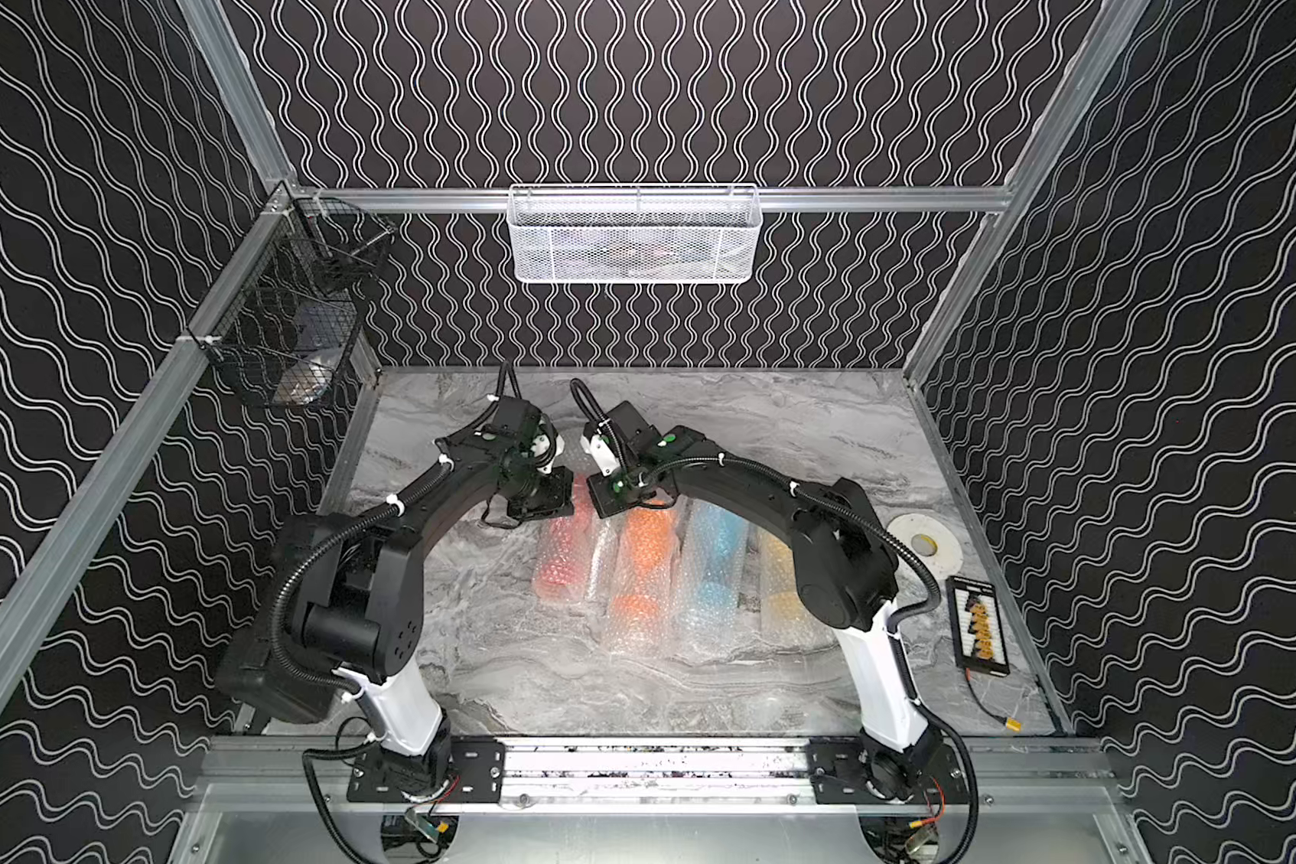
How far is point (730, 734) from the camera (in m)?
0.796
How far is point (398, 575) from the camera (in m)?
0.474
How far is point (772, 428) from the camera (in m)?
1.140
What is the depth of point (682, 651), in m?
0.866
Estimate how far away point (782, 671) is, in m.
0.848
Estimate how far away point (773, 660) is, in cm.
85.8
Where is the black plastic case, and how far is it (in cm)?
(273, 673), 66.7 cm
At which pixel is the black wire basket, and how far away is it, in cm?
(281, 325), 95.4 cm
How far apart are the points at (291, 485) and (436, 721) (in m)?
0.528
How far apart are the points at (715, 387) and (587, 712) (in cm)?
67.8
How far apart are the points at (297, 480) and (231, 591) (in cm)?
22.3
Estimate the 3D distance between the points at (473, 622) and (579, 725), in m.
0.225
